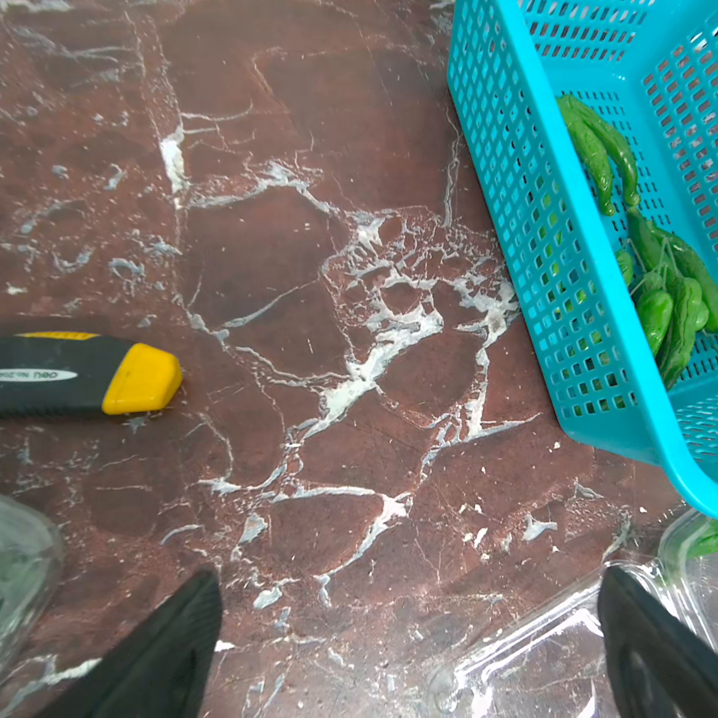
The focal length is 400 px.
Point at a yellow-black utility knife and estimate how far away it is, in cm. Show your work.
Location: (43, 372)
Edges: (6, 336), (8, 416)
Apparent size = sqrt((8 - 6)^2 + (416 - 336)^2) = 80 px
Real size ≈ 3.3 cm
Depth = focal length * real size / apparent size = 400 * 3.3 / 80 = 16.5 cm
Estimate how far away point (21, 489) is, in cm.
18.0
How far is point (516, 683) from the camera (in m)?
0.222
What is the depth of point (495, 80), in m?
0.240
